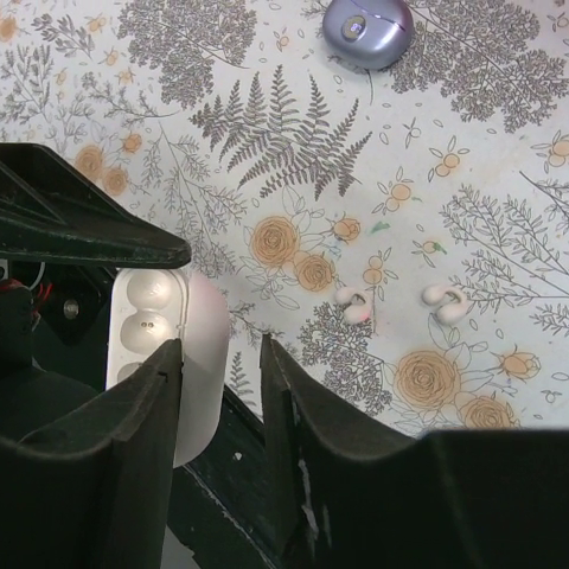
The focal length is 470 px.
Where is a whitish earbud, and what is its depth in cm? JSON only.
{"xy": [455, 302], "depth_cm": 30.0}
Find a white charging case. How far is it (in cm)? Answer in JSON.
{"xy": [158, 305], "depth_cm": 14.8}
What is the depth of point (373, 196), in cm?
32.9
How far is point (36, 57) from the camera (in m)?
0.504
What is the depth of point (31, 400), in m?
0.184
